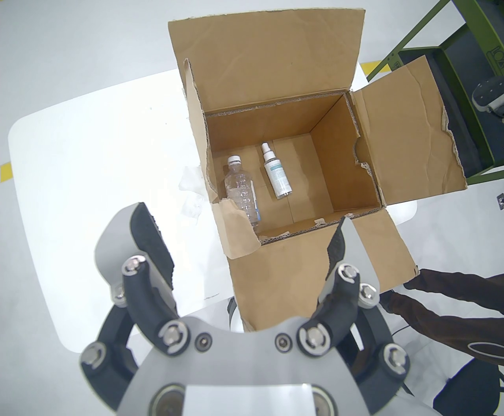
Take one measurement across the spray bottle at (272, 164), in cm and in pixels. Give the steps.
Physical size ≈ 14.3 cm
Edges: (263, 143), (285, 196)
Size in pixels = sqrt((285 - 263)^2 + (196 - 143)^2) = 57 px
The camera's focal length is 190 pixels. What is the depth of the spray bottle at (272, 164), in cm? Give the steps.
Depth = focal length * physical size / size in pixels = 190 * 14.3 / 57 = 47.7 cm
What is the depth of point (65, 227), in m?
0.410
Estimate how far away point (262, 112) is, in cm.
34.4
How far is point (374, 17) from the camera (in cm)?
133.6
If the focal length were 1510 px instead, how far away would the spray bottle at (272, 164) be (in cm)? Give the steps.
Depth = focal length * physical size / size in pixels = 1510 * 14.3 / 57 = 378.8 cm
